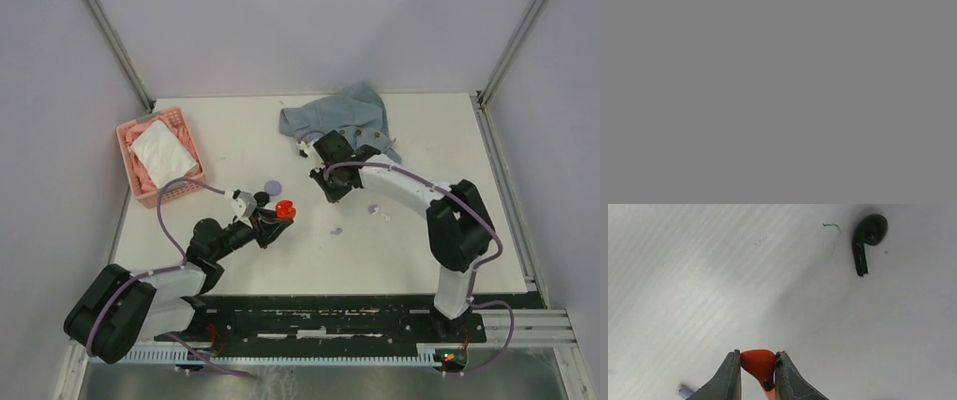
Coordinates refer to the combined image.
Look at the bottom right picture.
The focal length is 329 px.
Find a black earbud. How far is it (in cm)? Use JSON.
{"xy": [866, 237], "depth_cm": 16.2}
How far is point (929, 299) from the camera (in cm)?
18.7
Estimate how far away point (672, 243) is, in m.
0.167
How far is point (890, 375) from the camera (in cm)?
21.3
